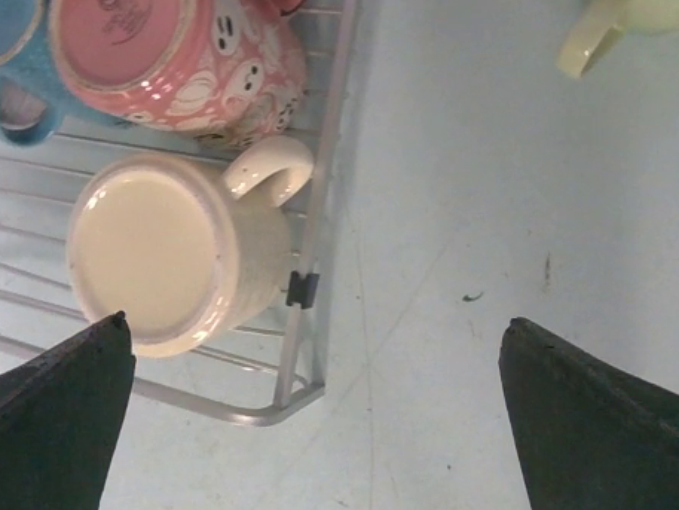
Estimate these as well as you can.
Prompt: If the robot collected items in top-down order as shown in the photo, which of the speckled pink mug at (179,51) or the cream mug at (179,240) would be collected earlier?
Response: The speckled pink mug.

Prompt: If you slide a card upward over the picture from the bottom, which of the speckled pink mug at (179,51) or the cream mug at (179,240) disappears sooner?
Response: The cream mug.

